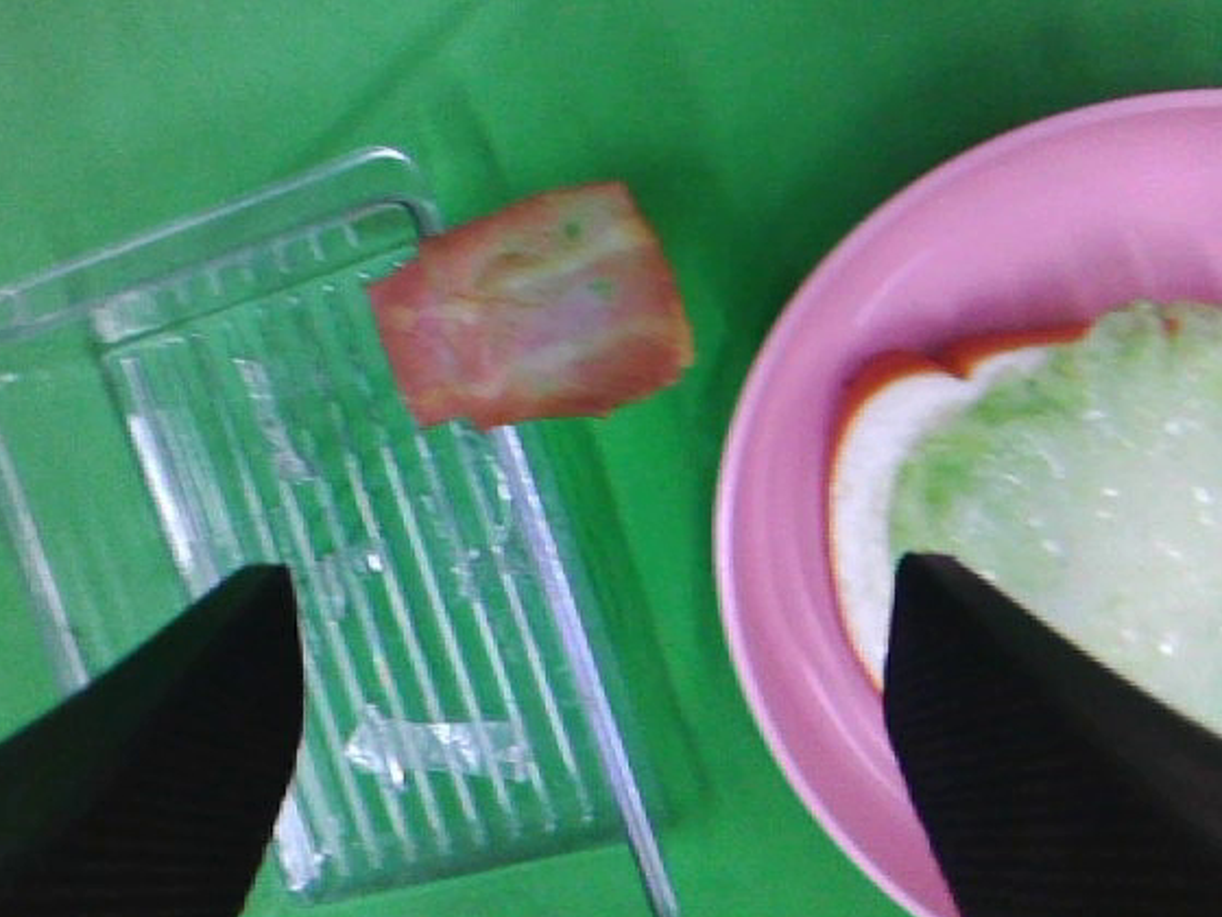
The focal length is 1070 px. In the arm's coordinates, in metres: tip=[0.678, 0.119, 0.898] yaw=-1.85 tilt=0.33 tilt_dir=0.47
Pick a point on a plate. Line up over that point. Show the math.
Plate: at (1096, 208)
Spot straight below the gripper: (723, 397)
Offset right in the picture ~ 0.086 m
Offset up in the picture ~ 0.052 m
Picture right, in the arm's axes = (cos(yaw), sin(yaw)) = (cos(-1.85), sin(-1.85)) = (-0.276, -0.961)
Picture up, in the arm's axes = (-sin(yaw), cos(yaw)) = (0.961, -0.276)
Move = offset right * picture right + offset up * picture up = 0.086 * (-0.276, -0.961) + 0.052 * (0.961, -0.276) = (0.026, -0.097) m
New position = tip + move = (0.678, 0.119) + (0.026, -0.097) = (0.704, 0.022) m
Length of the move = sqrt(0.026**2 + (-0.097)**2) = 0.100 m
Lined up before the move (within 0.02 m)? 0.100 >= 0.02, so no
